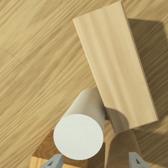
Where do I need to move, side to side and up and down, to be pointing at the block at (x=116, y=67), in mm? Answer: 12 mm right; 52 mm up
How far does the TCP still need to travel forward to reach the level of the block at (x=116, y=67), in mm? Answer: Roughly 14 mm
